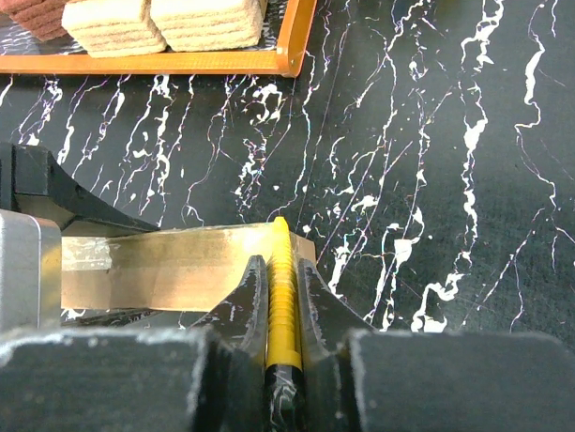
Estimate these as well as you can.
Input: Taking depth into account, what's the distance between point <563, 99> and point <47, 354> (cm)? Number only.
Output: 35.6
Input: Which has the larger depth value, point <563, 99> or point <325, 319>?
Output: point <563, 99>
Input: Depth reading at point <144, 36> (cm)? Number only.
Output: 36.5
